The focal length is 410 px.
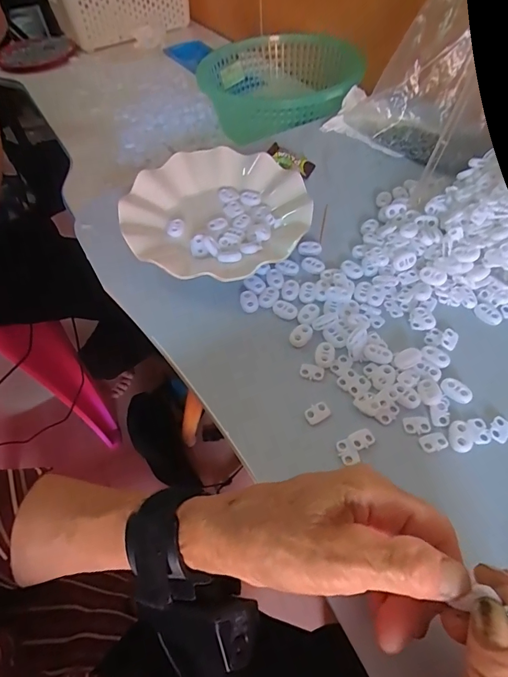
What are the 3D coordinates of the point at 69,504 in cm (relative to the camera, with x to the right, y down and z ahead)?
(-11.0, 9.9, 24.5)

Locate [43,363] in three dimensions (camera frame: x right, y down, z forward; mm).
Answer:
(-407, 48, 789)

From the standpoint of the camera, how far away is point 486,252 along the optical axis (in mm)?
348

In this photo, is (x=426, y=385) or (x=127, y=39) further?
(x=127, y=39)

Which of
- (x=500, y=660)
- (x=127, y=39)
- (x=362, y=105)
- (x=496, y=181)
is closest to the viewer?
(x=500, y=660)

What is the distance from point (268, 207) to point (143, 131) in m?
0.355

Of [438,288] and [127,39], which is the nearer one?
[438,288]

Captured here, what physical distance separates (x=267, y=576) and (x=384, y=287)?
0.834 ft

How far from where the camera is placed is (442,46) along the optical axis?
41.0 cm

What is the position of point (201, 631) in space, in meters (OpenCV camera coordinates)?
(-0.044, 0.244, 0.341)

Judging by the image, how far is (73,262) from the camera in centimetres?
80.9

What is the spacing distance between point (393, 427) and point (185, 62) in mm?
932

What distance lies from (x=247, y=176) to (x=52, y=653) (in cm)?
44.9

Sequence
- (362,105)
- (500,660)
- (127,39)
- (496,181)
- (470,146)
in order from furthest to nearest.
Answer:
(127,39), (362,105), (470,146), (496,181), (500,660)

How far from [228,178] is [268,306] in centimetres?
18.3

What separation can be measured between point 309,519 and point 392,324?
202 mm

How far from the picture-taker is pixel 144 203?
41.0cm

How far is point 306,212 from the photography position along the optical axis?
0.383 metres

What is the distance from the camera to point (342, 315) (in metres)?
0.337

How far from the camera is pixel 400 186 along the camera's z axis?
0.429m

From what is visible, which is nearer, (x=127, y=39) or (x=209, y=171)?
(x=209, y=171)

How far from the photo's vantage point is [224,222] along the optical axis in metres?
0.399

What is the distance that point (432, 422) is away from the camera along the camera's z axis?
28.6 centimetres
